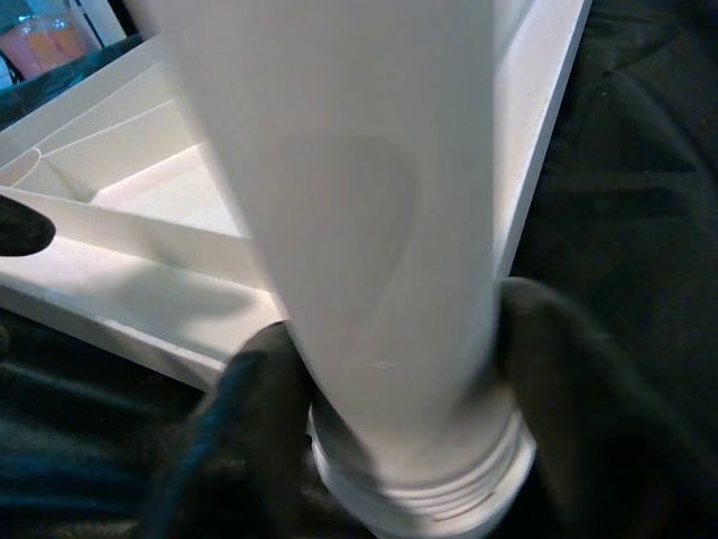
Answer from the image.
1. In terms of distance from the camera, does point (675, 321) exceed the threaded collar at pixel (435, 503)? (Y/N)
Y.
2. Compare the depth of point (600, 173) and point (507, 376); which is closer to the camera?
Point (507, 376).
3. Roughly how much farther back than point (250, 423) is point (159, 374)?
~109 millimeters.
4. depth of point (241, 359)
~73 millimeters.
